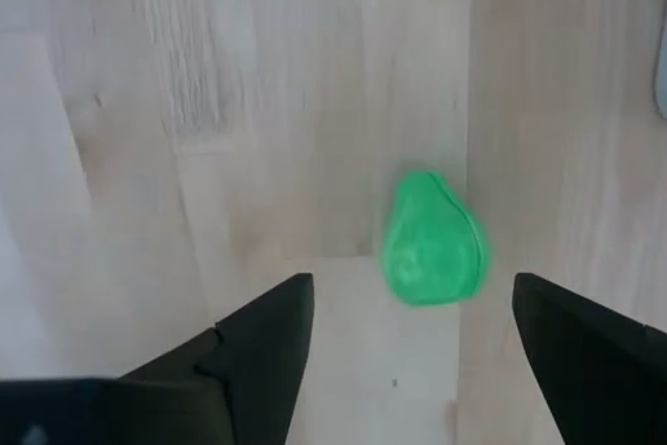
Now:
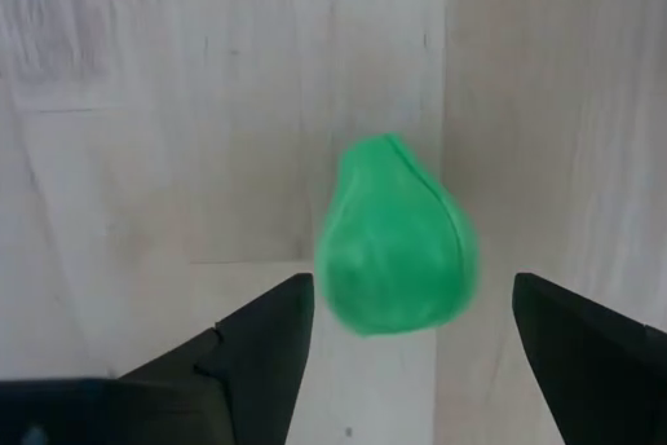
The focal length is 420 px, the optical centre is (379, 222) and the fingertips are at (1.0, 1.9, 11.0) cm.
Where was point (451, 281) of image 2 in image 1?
[473, 274]
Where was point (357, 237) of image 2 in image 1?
[412, 243]
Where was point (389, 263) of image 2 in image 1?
[434, 261]
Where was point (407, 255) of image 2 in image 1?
[444, 256]
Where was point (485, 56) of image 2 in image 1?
[496, 111]
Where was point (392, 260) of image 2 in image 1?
[435, 259]
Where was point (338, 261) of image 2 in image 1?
[398, 259]
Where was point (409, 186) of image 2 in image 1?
[445, 208]
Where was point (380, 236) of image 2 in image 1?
[427, 242]
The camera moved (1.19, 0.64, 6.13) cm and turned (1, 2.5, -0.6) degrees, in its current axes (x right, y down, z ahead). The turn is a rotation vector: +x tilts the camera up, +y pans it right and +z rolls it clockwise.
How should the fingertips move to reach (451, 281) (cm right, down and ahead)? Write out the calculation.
In image 1: (473, 274)
Lens distortion: small
Without the rotation = (473, 274) rotated by (-1, -2.5, 0.6) degrees = (454, 282)
Shift in x = 454 − 451 = 3 px, too small to triangulate
Depth ≈ 11.2 cm
Right of the camera = (x − centre x) × depth ÷ focal length = (451 − 379) × 11.2 ÷ 420 = 1.9 cm
Down from the camera = (y − centre y) × depth ÷ focal length = (281 − 222) × 11.2 ÷ 420 = 1.6 cm
From the fingertips = (right, down, depth) − fingertips = (1.9, 1.6, 11.2) − (1.0, 1.9, 11.0) = (0.9, -0.3, 0.2) cm
Would closing now pinch that exact spot? yes
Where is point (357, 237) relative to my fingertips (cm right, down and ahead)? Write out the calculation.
In image 1: (412, 243)
Lens distortion: small
Without the rotation = (412, 243) rotated by (-1, -2.5, 0.6) degrees = (393, 251)
Shift in x = 393 − 357 = 36 px
Pixels from centre = 393 − 379 = 14 px
Depth = (focal length × move right − pixels from centre × move ahead) ÷ shift = (420 × 1.19 − 14 × 6.13) ÷ 36 = (499.8 − 85.82) ÷ 36 = 413.98 ÷ 36 = 11.5 cm
Right of the camera = (x − centre x) × depth ÷ focal length = (357 − 379) × 11.5 ÷ 420 = -0.6 cm
Down from the camera = (y − centre y) × depth ÷ focal length = (237 − 222) × 11.5 ÷ 420 = 0.4 cm
From the fingertips = (right, down, depth) − fingertips = (-0.6, 0.4, 11.5) − (1.0, 1.9, 11.0) = (-1.6, -1.5, 0.5) cm
Would closing now pinch that exact spot? maybe
